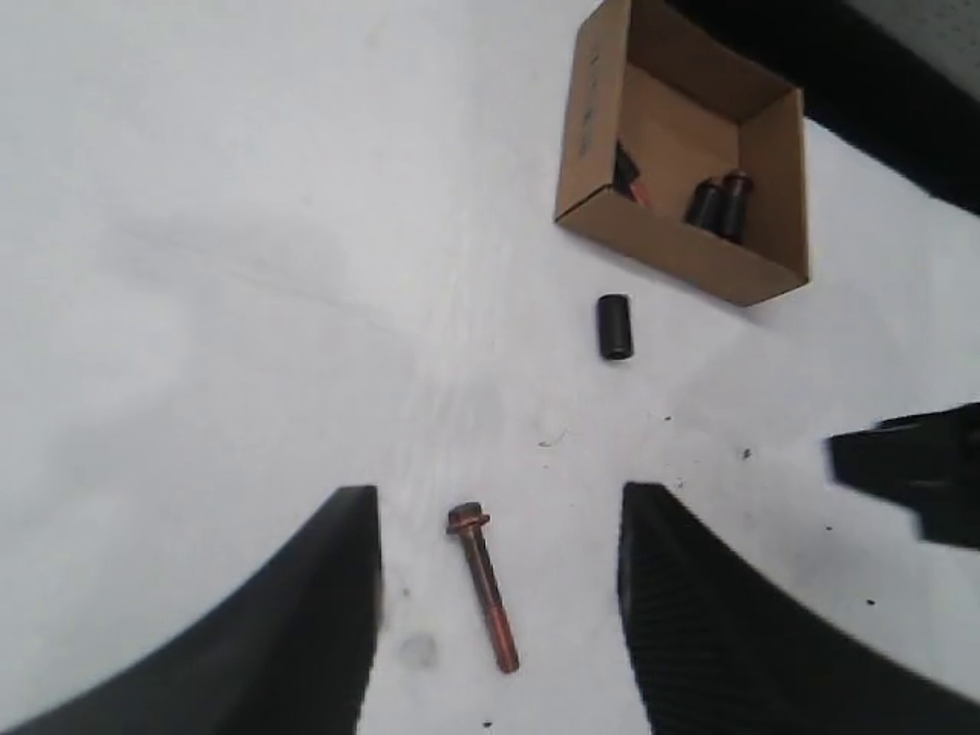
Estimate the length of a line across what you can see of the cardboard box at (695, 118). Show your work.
Actual size ≈ 16.1 cm
Edge pixels: (678, 277), (705, 30)
Size in pixels = √((705 - 678)² + (277 - 30)²) = 248 px
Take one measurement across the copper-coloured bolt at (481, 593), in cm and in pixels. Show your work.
Actual size ≈ 6.9 cm
Edge pixels: (463, 504), (496, 663)
Size in pixels = √((496 - 463)² + (663 - 504)²) = 162 px
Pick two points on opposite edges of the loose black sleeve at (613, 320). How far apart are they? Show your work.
Actual size ≈ 3.6 cm
Edge pixels: (611, 294), (616, 359)
Size in pixels = √((616 - 611)² + (359 - 294)²) = 65 px
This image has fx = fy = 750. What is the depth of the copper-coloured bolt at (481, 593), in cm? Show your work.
Depth = focal length · actual size / size in pixels = 750 · 6.9 / 162 = 31.9 cm
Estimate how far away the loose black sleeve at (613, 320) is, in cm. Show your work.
Depth = focal length · actual size / size in pixels = 750 · 3.6 / 65 = 41.5 cm
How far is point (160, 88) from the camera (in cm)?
33.6
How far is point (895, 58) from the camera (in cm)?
61.1
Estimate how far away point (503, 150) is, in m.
0.42
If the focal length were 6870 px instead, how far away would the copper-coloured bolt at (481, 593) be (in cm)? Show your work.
Depth = focal length · actual size / size in pixels = 6870 · 6.9 / 162 = 292.6 cm
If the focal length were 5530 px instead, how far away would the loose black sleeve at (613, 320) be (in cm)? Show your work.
Depth = focal length · actual size / size in pixels = 5530 · 3.6 / 65 = 306.3 cm
